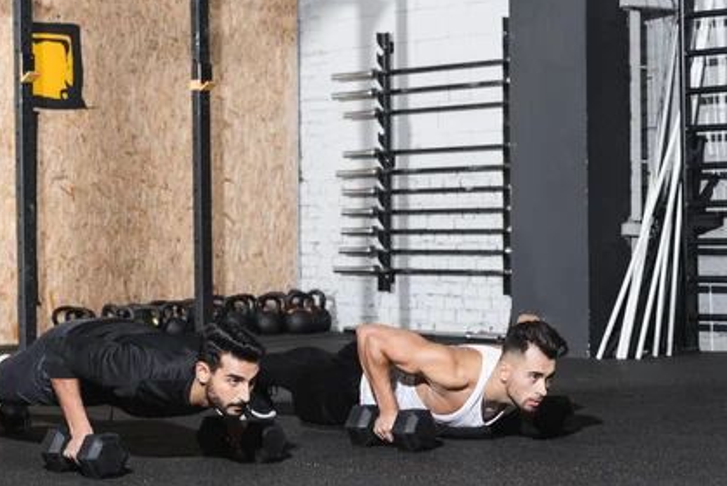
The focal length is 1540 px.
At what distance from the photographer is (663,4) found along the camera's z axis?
8.04 metres

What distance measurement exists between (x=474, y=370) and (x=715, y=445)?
0.80 meters

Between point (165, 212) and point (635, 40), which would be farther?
point (165, 212)

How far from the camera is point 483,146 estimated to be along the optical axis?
29.6ft

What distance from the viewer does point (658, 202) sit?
8.00 meters

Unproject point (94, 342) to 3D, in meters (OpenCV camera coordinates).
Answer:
(-0.76, 0.28, 4.33)

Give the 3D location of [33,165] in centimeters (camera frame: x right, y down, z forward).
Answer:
(-154, -36, 719)

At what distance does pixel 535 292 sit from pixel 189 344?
376 cm

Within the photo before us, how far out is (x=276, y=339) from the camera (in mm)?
9166

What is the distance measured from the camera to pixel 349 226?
32.7ft

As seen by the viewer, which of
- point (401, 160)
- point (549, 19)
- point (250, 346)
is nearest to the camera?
point (250, 346)

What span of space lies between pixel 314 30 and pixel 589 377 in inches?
161

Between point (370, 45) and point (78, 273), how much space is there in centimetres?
232

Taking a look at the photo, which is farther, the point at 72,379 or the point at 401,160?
the point at 401,160

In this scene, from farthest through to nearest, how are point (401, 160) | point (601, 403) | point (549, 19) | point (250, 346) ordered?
point (401, 160)
point (549, 19)
point (601, 403)
point (250, 346)

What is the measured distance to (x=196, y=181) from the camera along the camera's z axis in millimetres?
8026

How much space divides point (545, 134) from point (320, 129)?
8.41ft

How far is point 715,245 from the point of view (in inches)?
314

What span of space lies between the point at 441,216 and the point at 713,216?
6.40 feet

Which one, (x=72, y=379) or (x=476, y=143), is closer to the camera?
(x=72, y=379)

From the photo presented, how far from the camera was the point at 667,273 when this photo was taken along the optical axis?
26.1 ft

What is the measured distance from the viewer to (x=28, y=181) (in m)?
7.19

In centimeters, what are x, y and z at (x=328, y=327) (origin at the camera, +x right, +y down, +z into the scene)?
(-22, 53, 972)
